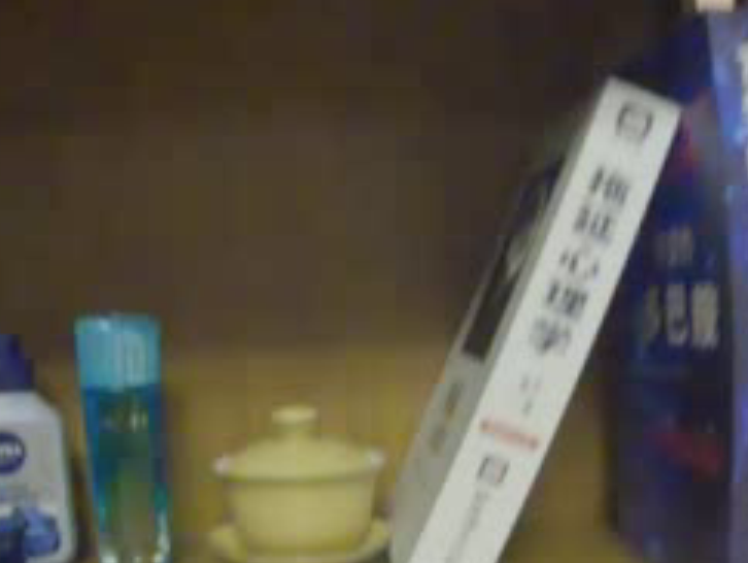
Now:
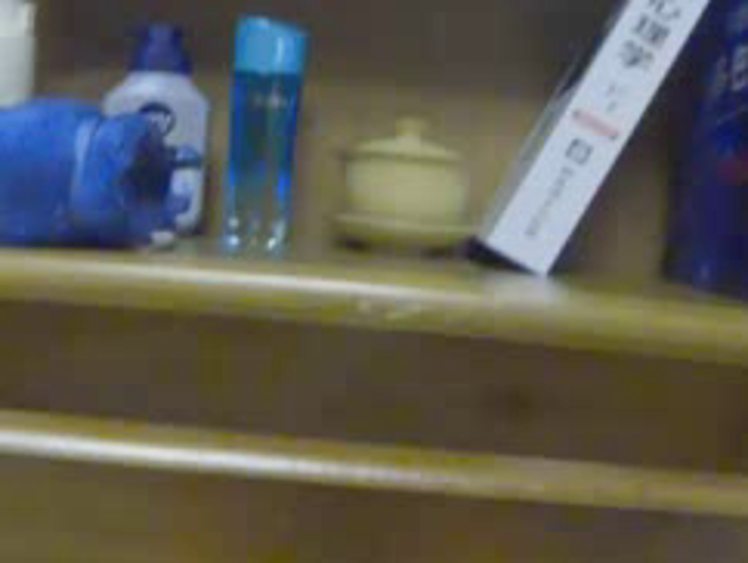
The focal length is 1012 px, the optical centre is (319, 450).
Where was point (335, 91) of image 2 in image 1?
[204, 371]
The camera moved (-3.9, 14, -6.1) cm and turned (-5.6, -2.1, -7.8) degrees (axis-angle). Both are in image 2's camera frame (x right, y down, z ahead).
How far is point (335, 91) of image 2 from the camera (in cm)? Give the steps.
Match in image 1: (204, 371)
Lens distortion: too large to triangulate
Depth by eye ≈ 59.7 cm
